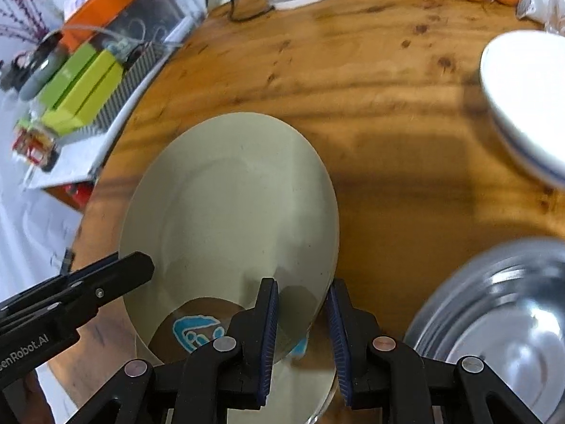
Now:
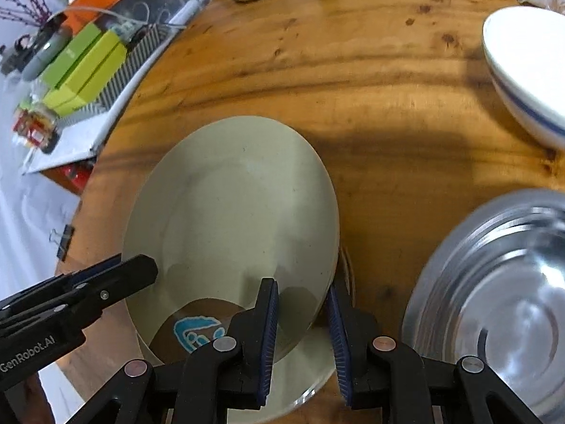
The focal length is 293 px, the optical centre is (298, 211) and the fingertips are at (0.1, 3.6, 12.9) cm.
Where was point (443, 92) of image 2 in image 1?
[439, 124]
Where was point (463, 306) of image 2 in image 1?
[456, 346]
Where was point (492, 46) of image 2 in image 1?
[490, 82]
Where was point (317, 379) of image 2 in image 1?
[320, 405]
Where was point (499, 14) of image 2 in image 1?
[498, 42]
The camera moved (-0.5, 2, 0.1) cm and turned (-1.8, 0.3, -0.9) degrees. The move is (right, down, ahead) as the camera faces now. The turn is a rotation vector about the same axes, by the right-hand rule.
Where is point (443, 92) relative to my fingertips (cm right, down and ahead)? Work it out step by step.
In image 1: (439, 124)
Lens distortion: too large to triangulate
Estimated depth ≈ 18.3 cm
Right of the camera ≈ 10.6 cm
Down from the camera ≈ -8.7 cm
From the fingertips = (right, down, depth) − fingertips = (10.6, -8.7, 18.3) − (0.1, 3.6, 12.9) = (10.5, -12.3, 5.4) cm
If I closed now, would that point be between the fingertips? no
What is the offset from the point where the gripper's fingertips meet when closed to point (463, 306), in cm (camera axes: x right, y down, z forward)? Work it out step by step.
In image 1: (456, 346)
Lens distortion: too large to triangulate
Estimated depth ≈ 12.1 cm
Right of the camera ≈ 8.1 cm
Down from the camera ≈ 4.6 cm
From the fingertips = (right, down, depth) − fingertips = (8.1, 4.6, 12.1) − (0.1, 3.6, 12.9) = (8.0, 1.0, -0.8) cm
If I closed now, would that point be between the fingertips? no
